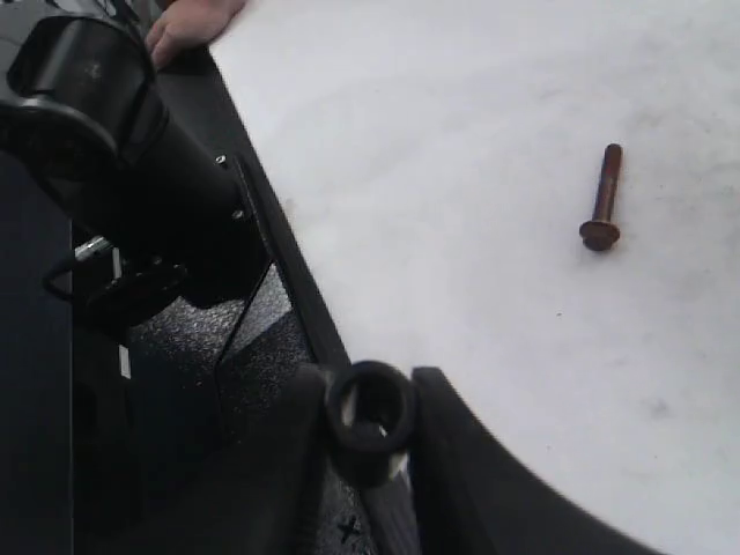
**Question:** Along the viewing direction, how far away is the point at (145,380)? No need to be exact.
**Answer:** About 38 cm

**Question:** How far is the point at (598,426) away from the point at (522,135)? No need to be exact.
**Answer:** About 20 cm

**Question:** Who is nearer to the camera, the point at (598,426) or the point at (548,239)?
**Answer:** The point at (598,426)

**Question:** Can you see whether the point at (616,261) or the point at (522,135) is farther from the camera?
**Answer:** The point at (522,135)

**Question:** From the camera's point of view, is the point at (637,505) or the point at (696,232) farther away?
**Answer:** The point at (696,232)

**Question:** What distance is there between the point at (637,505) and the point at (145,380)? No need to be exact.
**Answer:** About 30 cm

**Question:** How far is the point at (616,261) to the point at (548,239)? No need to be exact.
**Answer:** About 4 cm

